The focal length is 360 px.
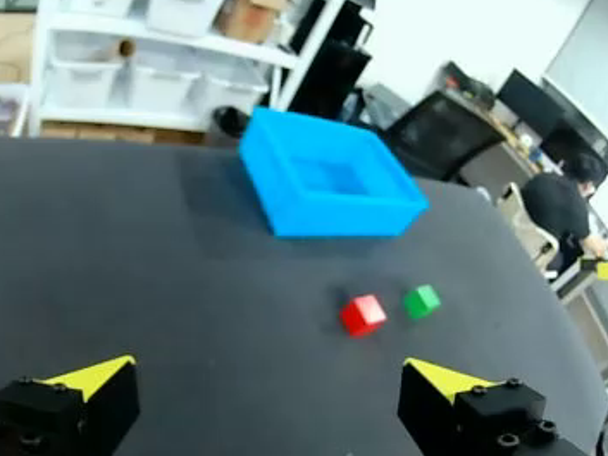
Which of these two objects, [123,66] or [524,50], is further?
[524,50]

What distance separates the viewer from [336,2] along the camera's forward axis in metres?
1.32

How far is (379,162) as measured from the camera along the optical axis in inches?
22.18

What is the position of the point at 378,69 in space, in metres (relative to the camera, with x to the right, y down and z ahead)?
(0.527, -1.084, 2.305)

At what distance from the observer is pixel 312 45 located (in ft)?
4.82

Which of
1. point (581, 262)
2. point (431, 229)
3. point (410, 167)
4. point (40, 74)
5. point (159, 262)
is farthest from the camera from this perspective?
point (581, 262)

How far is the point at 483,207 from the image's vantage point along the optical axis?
2.783 feet

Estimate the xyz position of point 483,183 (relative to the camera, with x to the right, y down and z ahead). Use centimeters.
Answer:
(147.2, -36.3, 270.9)

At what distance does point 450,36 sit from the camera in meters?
2.28

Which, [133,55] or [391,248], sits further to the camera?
[133,55]

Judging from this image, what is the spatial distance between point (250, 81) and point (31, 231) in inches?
60.19

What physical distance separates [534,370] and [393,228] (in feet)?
1.19

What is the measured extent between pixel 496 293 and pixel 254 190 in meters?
0.47

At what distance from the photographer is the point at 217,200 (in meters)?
0.41

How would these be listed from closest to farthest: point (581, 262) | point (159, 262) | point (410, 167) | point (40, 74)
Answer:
point (159, 262), point (40, 74), point (410, 167), point (581, 262)

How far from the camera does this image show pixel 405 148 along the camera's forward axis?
145.5cm

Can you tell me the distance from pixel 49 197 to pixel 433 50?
268.7 centimetres

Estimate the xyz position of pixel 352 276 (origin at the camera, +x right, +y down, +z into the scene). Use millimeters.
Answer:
(58, 57, 429)

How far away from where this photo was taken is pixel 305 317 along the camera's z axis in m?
0.35

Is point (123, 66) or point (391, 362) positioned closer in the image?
point (391, 362)

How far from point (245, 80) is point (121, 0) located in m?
0.73

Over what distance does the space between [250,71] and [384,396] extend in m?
1.67

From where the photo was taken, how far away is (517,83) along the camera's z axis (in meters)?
2.63
